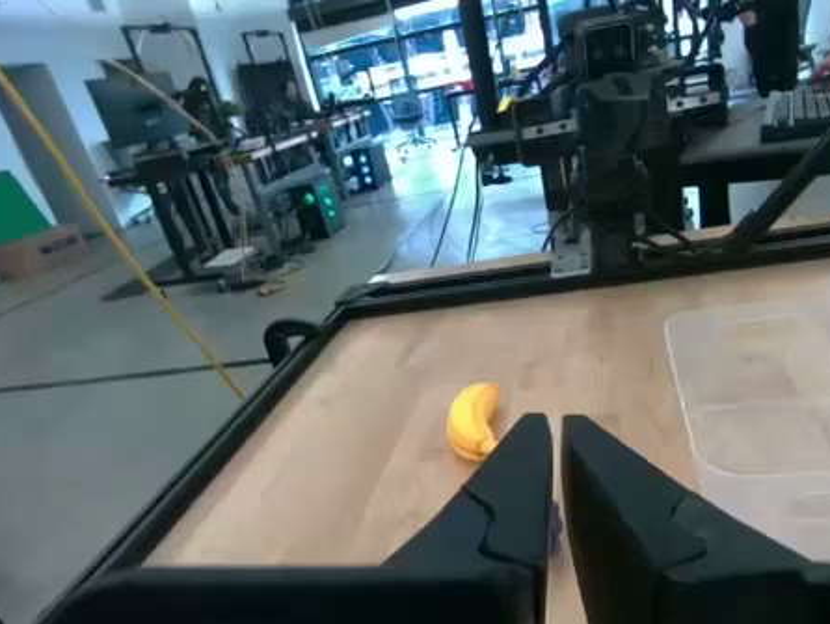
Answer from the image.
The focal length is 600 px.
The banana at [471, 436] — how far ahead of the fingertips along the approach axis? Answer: Approximately 310 mm.
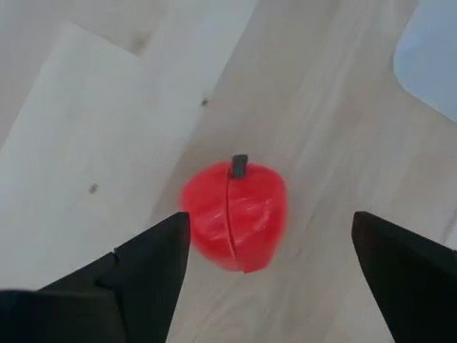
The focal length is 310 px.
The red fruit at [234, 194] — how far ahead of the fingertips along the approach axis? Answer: Approximately 39 mm.
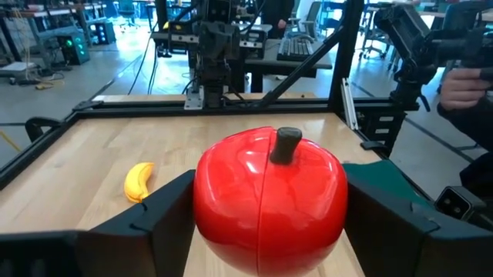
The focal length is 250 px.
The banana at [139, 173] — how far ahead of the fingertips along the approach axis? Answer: Approximately 285 mm.
